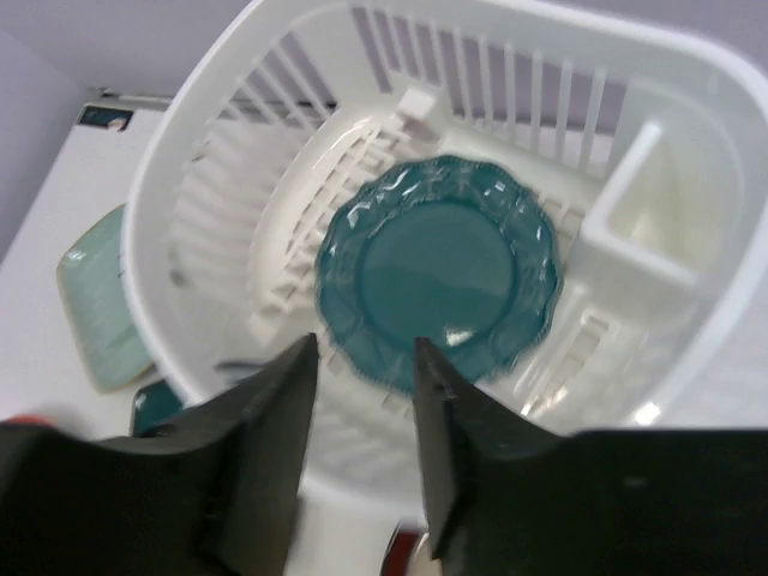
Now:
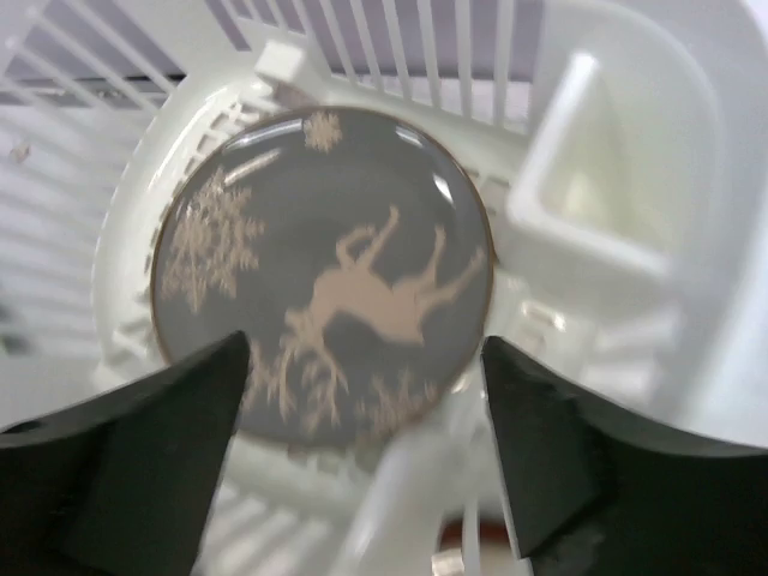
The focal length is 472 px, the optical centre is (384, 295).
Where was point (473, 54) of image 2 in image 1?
[569, 112]
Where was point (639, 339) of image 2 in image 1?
[671, 335]
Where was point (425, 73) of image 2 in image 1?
[529, 122]
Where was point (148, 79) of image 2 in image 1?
[311, 105]
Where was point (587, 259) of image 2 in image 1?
[637, 272]
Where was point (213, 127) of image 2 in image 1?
[352, 148]
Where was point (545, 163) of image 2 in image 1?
[613, 199]
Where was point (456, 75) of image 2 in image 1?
[554, 125]
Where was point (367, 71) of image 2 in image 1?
[482, 116]
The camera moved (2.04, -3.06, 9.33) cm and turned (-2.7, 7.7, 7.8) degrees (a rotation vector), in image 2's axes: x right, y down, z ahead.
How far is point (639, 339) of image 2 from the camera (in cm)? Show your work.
In image 1: (671, 335)
Lens distortion: small
Corrected for the turn = (671, 335) rotated by (2.7, -7.7, -7.8) degrees = (591, 278)
Parallax in y = 278 - 339 = -61 px
Pixels from centre = 278 - 295 = -17 px
Depth = (focal length × move down - pixels from centre × move ahead) / parallax = (472 × (-3.06) - (-17) × 9.33) / (-61) = (-1444.32 - (-158.61)) / (-61) = -1285.71 / (-61) = 21.1 cm
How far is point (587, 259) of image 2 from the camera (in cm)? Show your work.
In image 1: (637, 272)
Lens distortion: small
Corrected for the turn = (637, 272) rotated by (2.7, -7.7, -7.8) degrees = (555, 224)
Parallax in y = 224 - 259 = -35 px
Pixels from centre = 224 - 295 = -71 px
Depth = (focal length × move down - pixels from centre × move ahead) / parallax = (472 × (-3.06) - (-71) × 9.33) / (-35) = (-1444.32 - (-662.43)) / (-35) = -781.89 / (-35) = 22.3 cm
